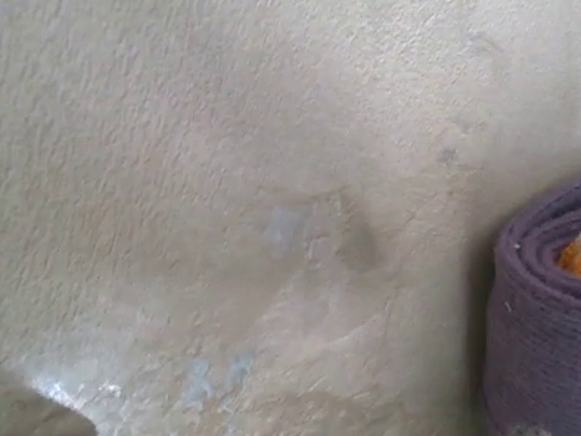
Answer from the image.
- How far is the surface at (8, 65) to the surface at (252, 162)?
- about 3.9 centimeters
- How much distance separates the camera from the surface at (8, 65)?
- about 7.3 centimeters
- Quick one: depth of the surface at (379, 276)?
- about 12.3 centimeters
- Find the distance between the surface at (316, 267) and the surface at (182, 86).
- about 4.4 centimeters
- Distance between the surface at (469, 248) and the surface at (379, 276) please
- about 3.0 centimeters
